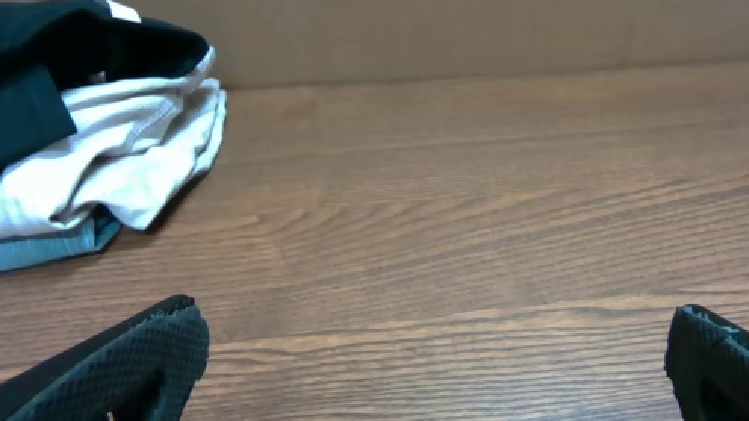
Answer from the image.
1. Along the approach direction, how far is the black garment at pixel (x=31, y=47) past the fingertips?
about 24.9 centimeters
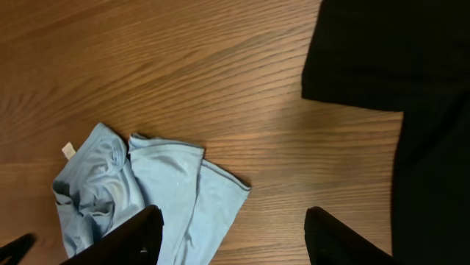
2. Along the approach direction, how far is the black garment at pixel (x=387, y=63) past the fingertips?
about 18.6 centimeters
